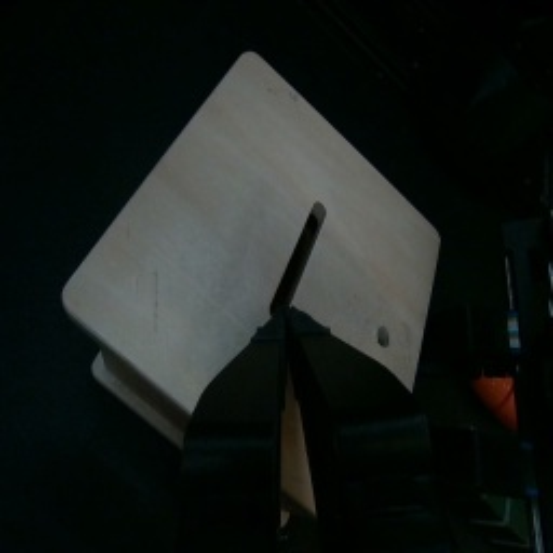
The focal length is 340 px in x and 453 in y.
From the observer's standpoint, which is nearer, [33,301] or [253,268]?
[253,268]

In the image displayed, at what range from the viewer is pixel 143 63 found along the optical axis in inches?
11.08

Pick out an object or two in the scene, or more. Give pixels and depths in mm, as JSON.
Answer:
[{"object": "pale panel", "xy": [217, 217], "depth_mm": 151}]

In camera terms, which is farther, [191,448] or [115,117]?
[115,117]

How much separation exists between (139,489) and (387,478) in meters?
0.18

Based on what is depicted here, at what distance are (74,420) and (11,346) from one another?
4.9 cm

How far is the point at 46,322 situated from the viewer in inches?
8.24

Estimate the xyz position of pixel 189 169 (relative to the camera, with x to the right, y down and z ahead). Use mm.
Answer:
(-40, -37, 152)

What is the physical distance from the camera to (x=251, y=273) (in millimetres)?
150

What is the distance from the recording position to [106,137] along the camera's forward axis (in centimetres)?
25.4

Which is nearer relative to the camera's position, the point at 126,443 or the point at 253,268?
the point at 253,268

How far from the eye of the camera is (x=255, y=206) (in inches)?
6.30

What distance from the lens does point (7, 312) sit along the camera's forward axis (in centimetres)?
20.3

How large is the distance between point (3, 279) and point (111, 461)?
107 mm

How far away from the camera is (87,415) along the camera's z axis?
20.5 cm

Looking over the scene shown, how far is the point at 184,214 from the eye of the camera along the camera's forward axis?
0.15 meters

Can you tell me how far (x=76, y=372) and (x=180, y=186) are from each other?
0.13 metres

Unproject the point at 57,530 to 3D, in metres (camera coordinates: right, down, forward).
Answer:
(-0.120, 0.103, 0.183)
